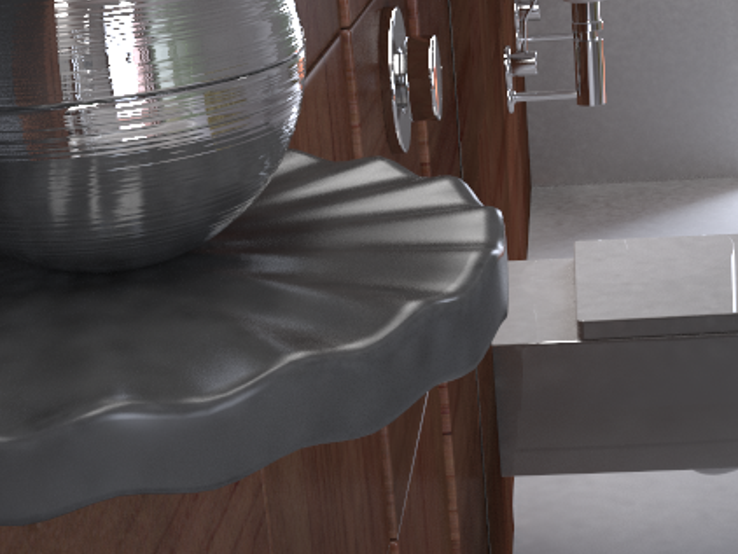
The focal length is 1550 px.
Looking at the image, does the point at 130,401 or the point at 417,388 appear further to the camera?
the point at 417,388

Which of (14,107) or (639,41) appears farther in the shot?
(639,41)

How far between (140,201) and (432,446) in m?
0.86

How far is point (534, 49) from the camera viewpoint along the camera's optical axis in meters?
1.46

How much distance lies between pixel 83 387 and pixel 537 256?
124cm

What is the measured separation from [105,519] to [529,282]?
116cm

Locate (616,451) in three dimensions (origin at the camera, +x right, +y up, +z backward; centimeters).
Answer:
(25, -18, -159)

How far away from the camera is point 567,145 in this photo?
1490 mm

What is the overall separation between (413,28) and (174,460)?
2.95ft

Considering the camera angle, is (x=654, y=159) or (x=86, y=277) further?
(x=654, y=159)

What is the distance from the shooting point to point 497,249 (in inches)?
14.9

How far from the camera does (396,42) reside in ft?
3.28

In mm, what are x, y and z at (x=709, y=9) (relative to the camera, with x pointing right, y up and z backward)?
(318, 250, -1433)

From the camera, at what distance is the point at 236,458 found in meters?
0.31

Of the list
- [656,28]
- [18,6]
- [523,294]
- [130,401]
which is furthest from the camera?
[523,294]

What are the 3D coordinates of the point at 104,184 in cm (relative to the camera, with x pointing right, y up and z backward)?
(-6, 2, -34)

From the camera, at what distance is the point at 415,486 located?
3.49 ft

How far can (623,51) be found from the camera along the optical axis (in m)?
1.45

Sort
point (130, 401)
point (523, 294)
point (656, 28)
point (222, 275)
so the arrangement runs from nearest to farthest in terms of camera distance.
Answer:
1. point (130, 401)
2. point (222, 275)
3. point (656, 28)
4. point (523, 294)

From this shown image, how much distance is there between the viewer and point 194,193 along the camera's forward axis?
14.0 inches

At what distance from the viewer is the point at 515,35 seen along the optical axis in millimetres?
1462

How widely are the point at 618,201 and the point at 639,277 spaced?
8cm

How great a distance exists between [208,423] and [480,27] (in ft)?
3.92
